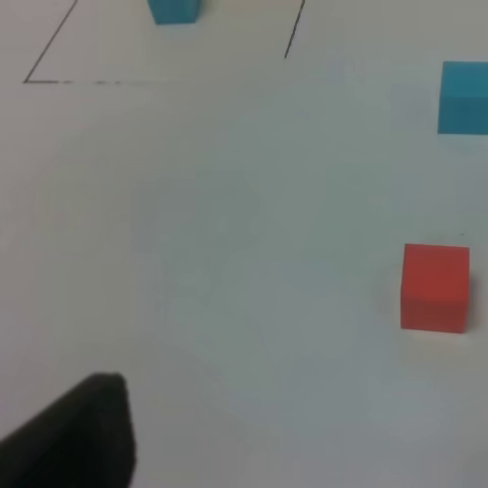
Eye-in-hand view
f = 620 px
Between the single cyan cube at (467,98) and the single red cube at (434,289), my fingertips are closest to the single red cube.
